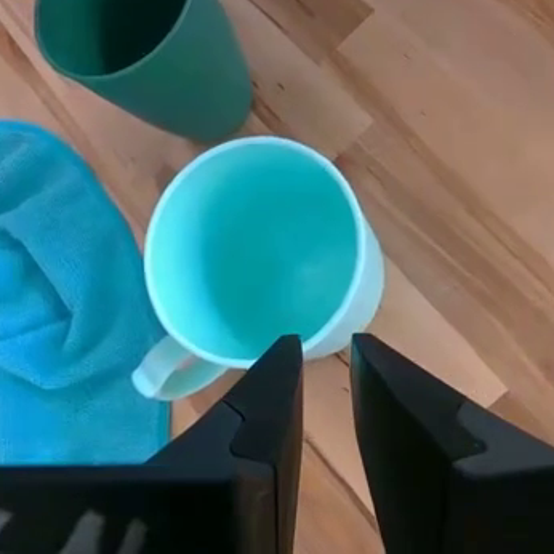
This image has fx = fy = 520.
what in-plane offset gets the end effector aligned with the teal cup @ <135, 34> in the wrist cam view
A rough figure will do.

9 centimetres to the left, 8 centimetres up.

Right or left: which way to slide the gripper toward the light turquoise mug @ <263, 255>?

Left.

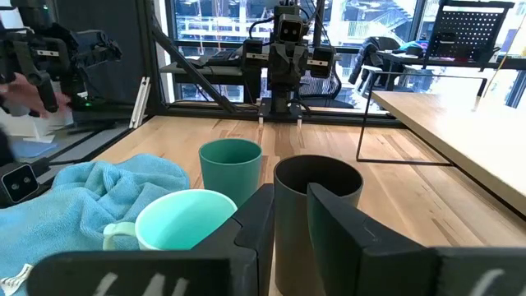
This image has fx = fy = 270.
what in-plane offset gets the end effector aligned with the light turquoise mug @ <182, 218> in the wrist cam view
A rough figure will do.

10 centimetres to the left, 11 centimetres down.

Right or left: which way to slide the gripper toward the black cup @ <302, 169>?

Right.

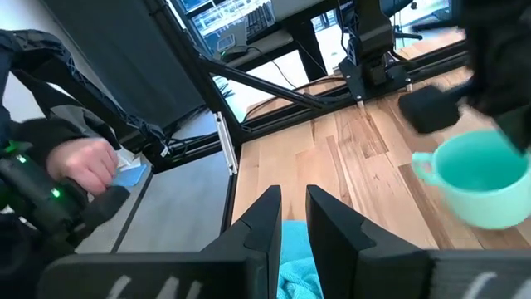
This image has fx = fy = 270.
Right or left: which way to slide the gripper toward the light turquoise mug @ <478, 170>?

Right.

